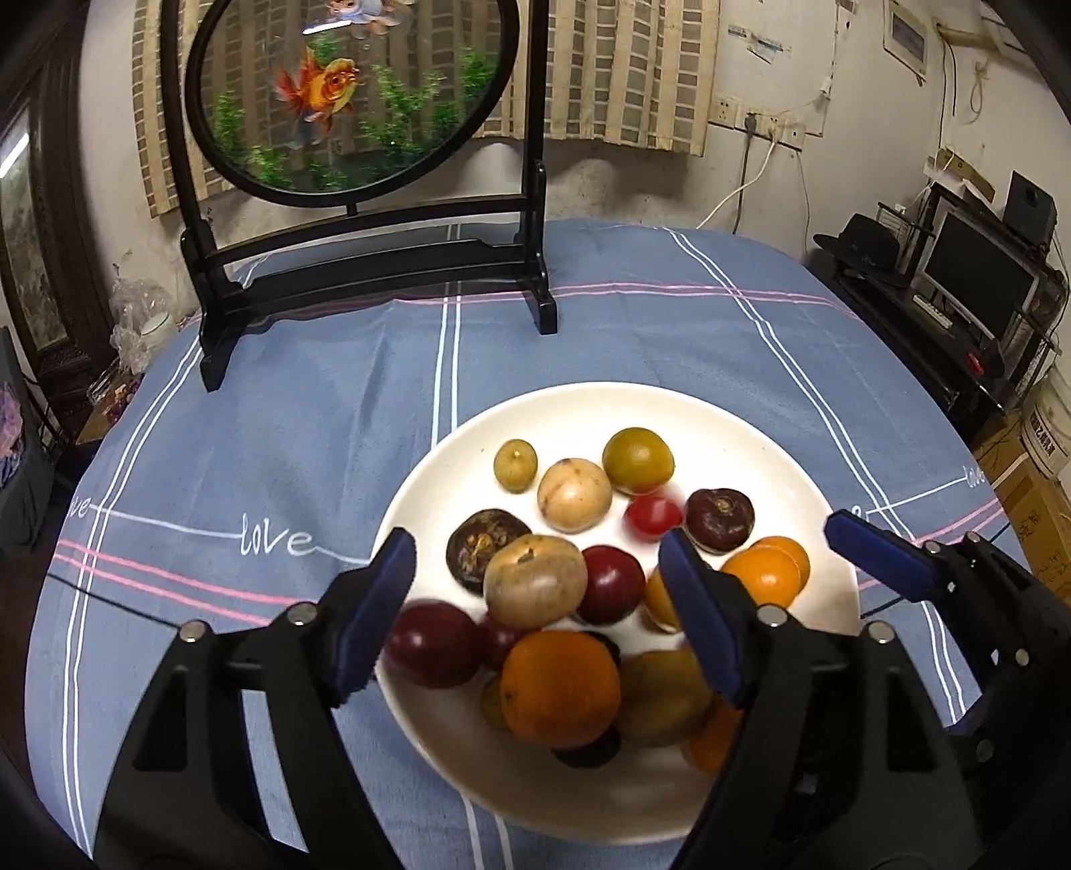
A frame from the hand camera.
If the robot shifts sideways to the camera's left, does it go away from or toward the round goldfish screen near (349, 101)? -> toward
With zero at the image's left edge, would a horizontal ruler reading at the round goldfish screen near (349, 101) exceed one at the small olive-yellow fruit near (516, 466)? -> no
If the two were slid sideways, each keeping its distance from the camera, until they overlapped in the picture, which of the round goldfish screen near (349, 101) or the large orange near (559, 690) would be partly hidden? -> the round goldfish screen
